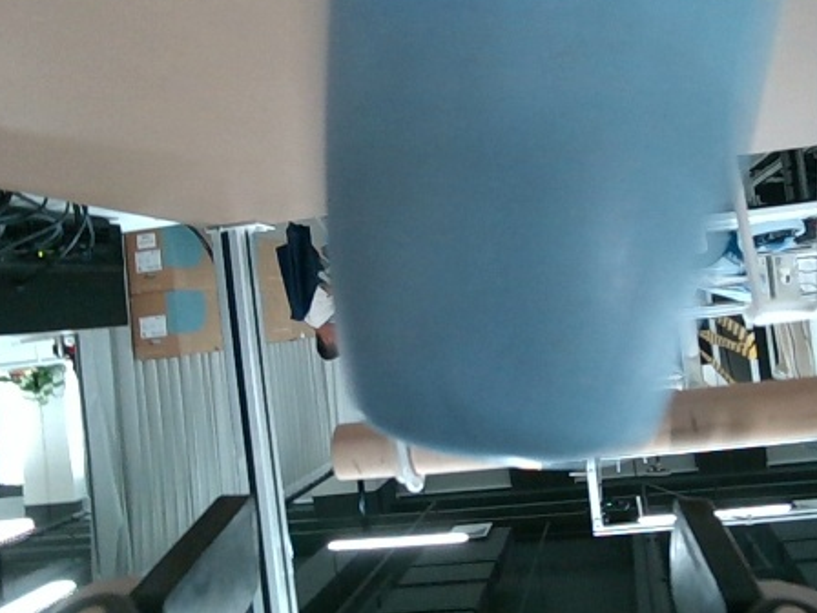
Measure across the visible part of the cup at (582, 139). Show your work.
Actual size: about 8.2 cm
Endpoints: (328, 130), (745, 146)
Size in pixels = sqrt((745 - 328)^2 + (146 - 130)^2) = 417 px
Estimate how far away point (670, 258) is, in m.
0.128
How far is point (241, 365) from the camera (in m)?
0.878
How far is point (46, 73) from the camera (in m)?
0.350
